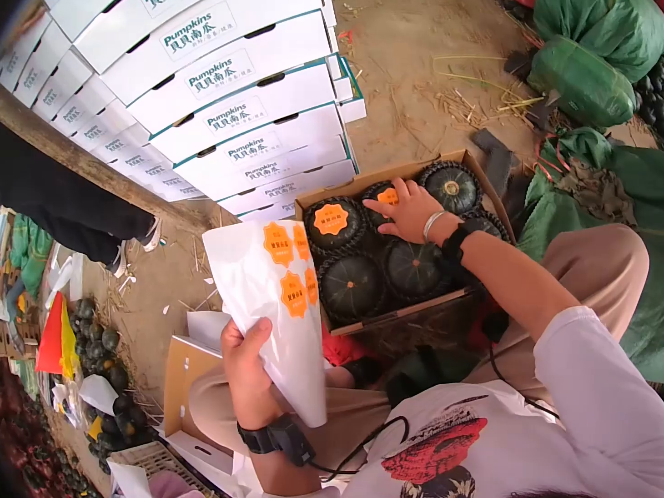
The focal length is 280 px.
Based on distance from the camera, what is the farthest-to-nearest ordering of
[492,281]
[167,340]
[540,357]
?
[167,340] → [492,281] → [540,357]

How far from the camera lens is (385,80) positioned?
0.884 meters

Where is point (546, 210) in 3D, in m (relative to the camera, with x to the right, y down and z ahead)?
(0.581, -0.110, 0.593)

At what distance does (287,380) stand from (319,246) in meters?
0.262

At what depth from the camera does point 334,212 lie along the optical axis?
1.651ft

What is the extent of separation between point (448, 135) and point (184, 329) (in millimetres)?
1074

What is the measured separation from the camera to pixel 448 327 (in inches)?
24.37

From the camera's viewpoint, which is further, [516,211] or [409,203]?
[516,211]

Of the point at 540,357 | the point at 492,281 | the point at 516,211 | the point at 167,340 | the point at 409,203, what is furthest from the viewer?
the point at 167,340

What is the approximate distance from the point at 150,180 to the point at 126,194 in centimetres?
30.4

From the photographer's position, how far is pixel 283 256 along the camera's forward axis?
1.163ft

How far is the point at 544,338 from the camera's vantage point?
212 mm

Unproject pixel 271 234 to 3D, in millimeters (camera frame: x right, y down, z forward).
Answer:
(-77, -18, 349)

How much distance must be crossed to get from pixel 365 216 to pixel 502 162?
513 millimetres

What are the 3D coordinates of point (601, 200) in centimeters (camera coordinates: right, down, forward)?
(83.1, -16.2, 55.7)

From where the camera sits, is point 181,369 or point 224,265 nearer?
point 224,265

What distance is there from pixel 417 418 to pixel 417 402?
0.116 ft

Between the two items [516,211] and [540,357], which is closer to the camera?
[540,357]

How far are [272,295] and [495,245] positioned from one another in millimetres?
278

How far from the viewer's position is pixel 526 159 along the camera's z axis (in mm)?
711

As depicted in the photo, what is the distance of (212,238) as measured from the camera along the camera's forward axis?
0.291 meters

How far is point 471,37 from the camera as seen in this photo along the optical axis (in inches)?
35.72

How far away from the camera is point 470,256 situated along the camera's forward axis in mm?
336
